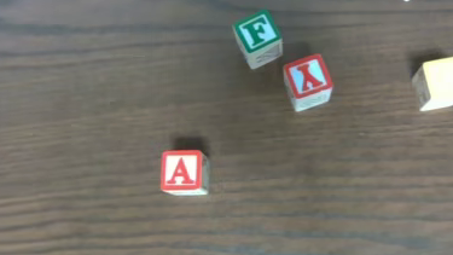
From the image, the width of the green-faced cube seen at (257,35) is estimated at 1.3 inches.
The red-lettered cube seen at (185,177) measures 1.4 inches across.
